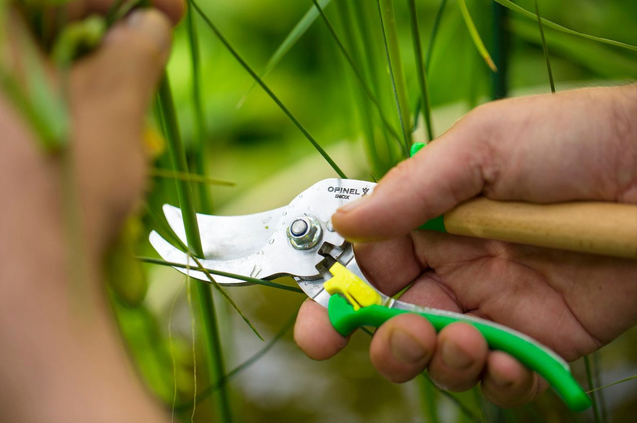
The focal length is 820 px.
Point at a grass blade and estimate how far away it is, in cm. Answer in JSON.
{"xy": [221, 274], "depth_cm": 34.0}
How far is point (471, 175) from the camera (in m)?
0.351
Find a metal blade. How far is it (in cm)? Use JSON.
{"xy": [254, 240], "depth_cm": 37.4}
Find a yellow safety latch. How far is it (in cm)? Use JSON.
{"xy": [351, 288], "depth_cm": 34.0}
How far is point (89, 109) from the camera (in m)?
0.250
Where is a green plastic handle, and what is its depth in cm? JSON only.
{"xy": [488, 330], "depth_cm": 31.8}
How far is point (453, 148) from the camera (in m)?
0.354
